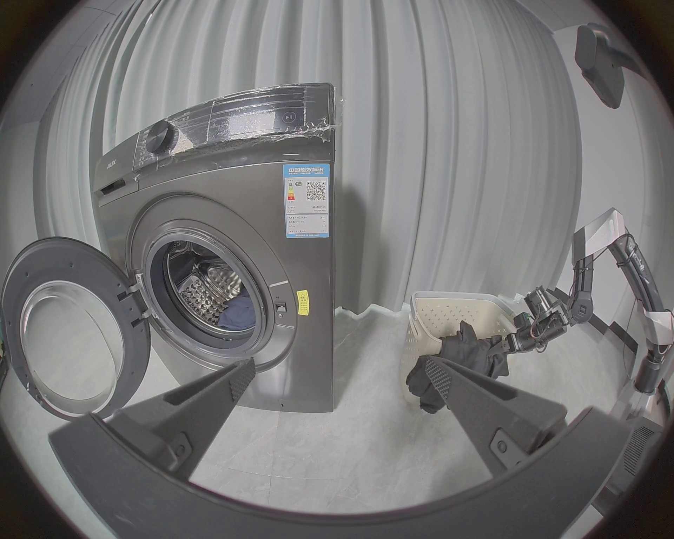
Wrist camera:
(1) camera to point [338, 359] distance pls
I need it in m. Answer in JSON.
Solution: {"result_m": 0.760}
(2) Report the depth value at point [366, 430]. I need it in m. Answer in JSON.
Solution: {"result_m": 0.467}
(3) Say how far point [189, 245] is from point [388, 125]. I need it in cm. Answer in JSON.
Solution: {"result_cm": 101.0}
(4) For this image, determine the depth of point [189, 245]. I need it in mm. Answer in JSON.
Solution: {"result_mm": 569}
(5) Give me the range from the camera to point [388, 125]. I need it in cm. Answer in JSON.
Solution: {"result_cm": 70.9}
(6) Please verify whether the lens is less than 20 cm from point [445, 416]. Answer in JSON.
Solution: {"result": false}
